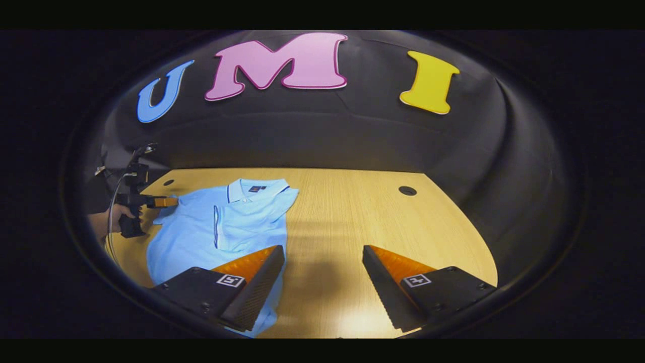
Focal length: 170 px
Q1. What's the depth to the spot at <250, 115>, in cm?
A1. 38.0 centimeters

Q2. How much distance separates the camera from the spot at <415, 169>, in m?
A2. 0.545 meters

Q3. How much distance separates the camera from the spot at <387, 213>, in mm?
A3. 365 millimeters

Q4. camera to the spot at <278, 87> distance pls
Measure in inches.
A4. 12.9 inches

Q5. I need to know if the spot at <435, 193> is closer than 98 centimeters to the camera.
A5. yes

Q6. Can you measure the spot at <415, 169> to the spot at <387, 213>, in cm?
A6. 30.5 centimeters

